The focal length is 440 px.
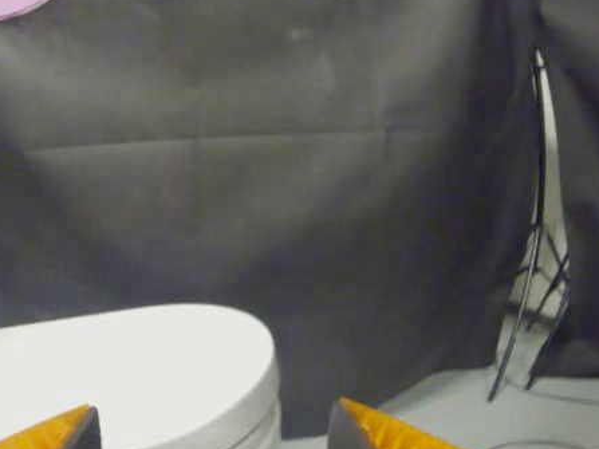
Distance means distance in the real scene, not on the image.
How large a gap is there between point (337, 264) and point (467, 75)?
0.543 meters

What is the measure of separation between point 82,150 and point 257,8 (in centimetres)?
46.5

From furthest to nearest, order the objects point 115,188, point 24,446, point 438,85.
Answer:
point 438,85 > point 115,188 > point 24,446

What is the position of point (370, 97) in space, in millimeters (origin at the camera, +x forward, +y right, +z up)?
(830, 147, 286)

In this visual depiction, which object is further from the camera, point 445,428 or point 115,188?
point 445,428

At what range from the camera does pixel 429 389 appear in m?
1.138

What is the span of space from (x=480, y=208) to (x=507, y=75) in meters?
0.365

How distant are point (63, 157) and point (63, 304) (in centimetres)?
33.7

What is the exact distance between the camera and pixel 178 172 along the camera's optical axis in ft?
2.552

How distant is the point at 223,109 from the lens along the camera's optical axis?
78.2 centimetres

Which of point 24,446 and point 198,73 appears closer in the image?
point 24,446

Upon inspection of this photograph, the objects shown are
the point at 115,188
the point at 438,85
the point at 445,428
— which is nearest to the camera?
the point at 115,188

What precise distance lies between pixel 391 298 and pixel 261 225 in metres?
0.335

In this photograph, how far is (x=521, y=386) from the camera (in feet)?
3.596

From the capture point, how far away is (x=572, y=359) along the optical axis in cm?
107.7

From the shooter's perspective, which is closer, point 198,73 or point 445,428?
point 198,73

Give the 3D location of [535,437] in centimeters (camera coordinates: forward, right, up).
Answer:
(83.8, 60.7, -56.5)

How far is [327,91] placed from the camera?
818 millimetres

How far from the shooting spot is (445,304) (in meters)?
0.964

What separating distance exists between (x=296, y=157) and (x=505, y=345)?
0.954 metres

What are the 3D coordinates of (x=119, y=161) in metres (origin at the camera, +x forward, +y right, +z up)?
(0.749, -0.324, 0.137)

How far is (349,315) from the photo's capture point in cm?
89.1

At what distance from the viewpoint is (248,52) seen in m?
0.778
